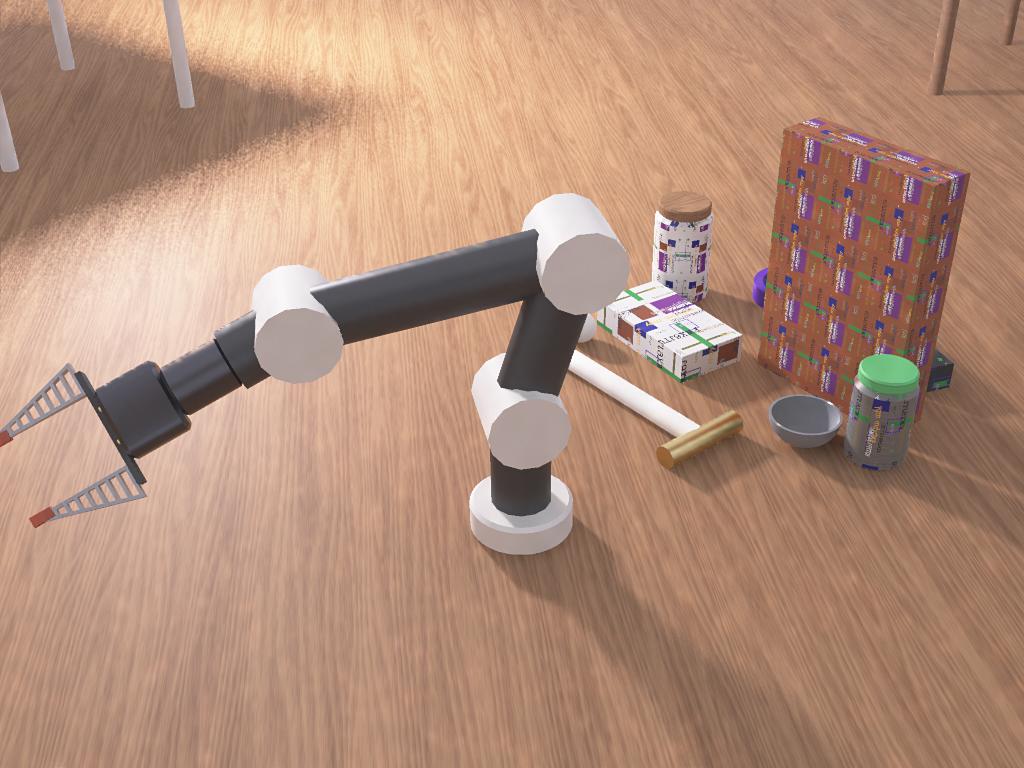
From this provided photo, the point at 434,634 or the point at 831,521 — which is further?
the point at 831,521

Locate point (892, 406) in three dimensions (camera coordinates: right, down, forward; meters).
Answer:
(0.397, 0.023, 1.274)

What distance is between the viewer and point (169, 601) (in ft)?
3.83

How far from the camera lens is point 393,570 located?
1202 mm

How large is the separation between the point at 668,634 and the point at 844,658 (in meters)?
0.16

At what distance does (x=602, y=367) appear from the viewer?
1.47m

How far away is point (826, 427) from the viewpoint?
4.530 ft

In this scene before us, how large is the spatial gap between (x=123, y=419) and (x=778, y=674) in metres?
0.63

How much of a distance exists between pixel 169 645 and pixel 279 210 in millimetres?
951

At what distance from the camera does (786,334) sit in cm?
145.6

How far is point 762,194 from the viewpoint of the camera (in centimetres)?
194.5

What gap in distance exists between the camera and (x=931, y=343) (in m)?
1.34

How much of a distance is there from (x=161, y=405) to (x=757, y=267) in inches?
36.68

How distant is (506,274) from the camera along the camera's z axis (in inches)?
42.67

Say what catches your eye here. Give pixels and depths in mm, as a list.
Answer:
- bowl (805, 420): 1398 mm
- jar (881, 412): 1281 mm

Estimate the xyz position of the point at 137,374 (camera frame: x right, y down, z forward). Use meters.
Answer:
(-0.341, -0.009, 1.112)

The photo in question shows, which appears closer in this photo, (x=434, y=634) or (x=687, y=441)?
(x=434, y=634)

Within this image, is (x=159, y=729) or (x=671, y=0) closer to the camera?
(x=159, y=729)
